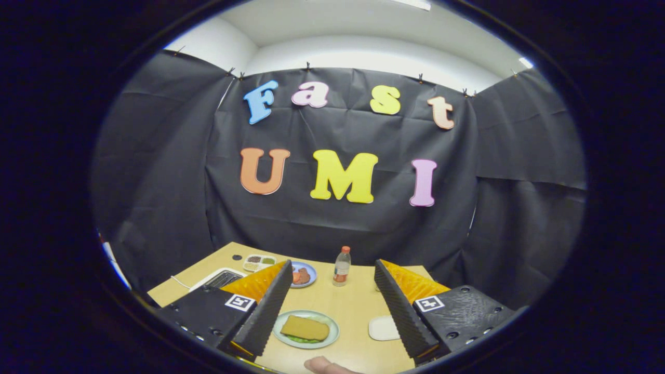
- closer one (the blue dish at column 309, row 270, the bottle at column 342, row 266): bottle
- the compartment box at column 259, row 262 distance to camera (cm): 68
- distance camera to pixel column 455, row 238 (cm): 85
- lens-to-table at column 353, row 306 distance (cm): 48
- Euclidean distance the bottle at column 342, row 266 to the blue dish at column 309, row 270 (cm): 20
